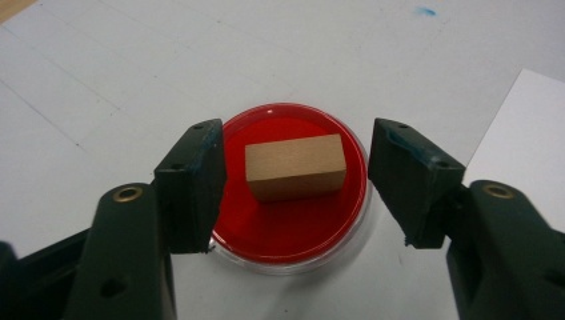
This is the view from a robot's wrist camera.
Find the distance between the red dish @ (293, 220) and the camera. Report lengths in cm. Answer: 11.7 cm
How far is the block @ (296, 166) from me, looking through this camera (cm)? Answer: 10.2 cm
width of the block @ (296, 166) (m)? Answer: 0.036 m
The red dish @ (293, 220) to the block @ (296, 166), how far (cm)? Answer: 2.7 cm
